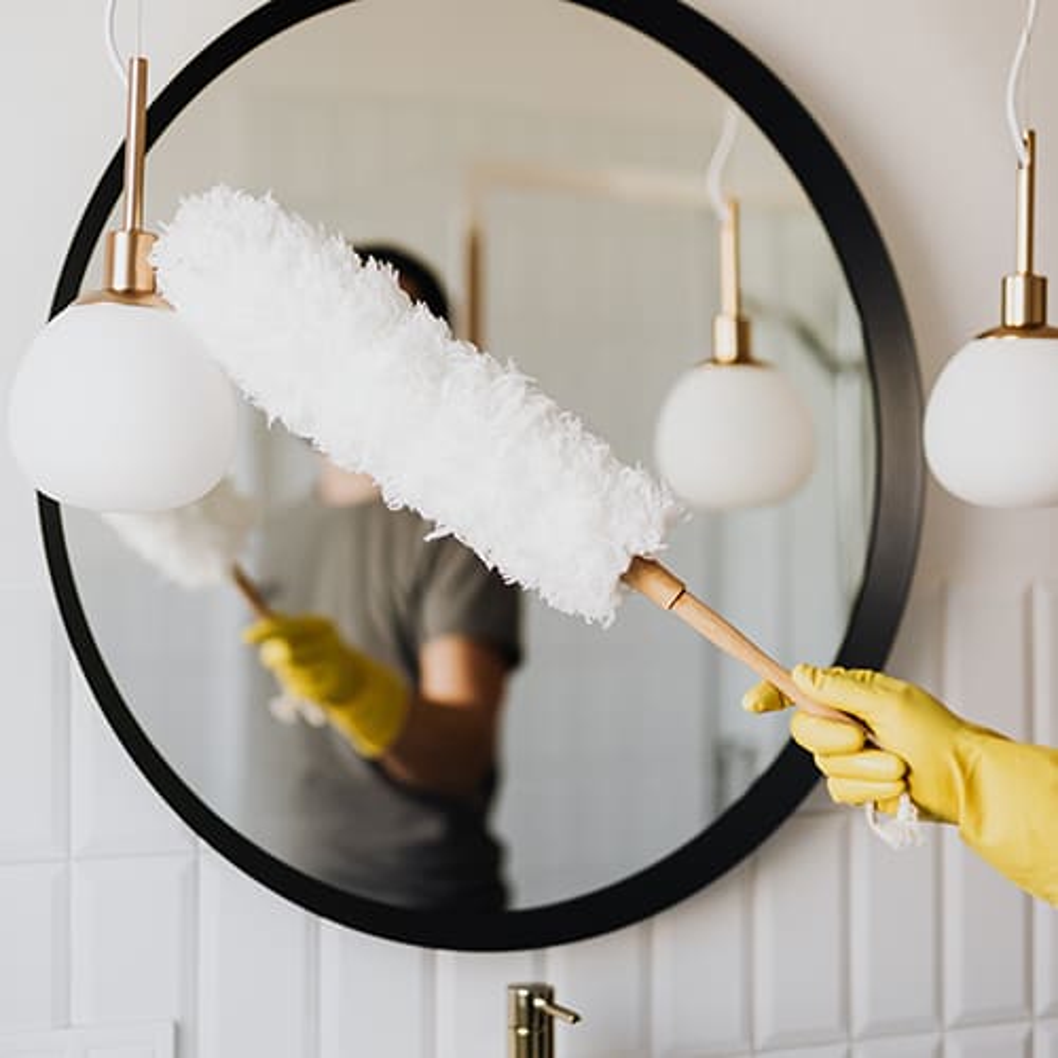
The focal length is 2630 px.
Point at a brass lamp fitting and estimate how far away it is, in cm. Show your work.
Location: (132, 229)
Opposite edges: (125, 303), (140, 56)
Size in the image = sqrt((140 - 125)^2 + (303 - 56)^2) = 247 px
Physical size ≈ 15.2 cm
Distance from the camera = focal length * physical size / size in the image = 2630 * 15.2 / 247 = 161.8 cm
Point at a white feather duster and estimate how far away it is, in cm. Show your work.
Location: (426, 417)
Opposite edges: (172, 227), (915, 824)
Size in the image = sqrt((915 - 172)^2 + (824 - 227)^2) = 953 px
Physical size ≈ 56.4 cm
Distance from the camera = focal length * physical size / size in the image = 2630 * 56.4 / 953 = 155.6 cm
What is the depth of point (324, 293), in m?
1.555
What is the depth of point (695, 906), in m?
2.036
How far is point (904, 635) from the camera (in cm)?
210.1
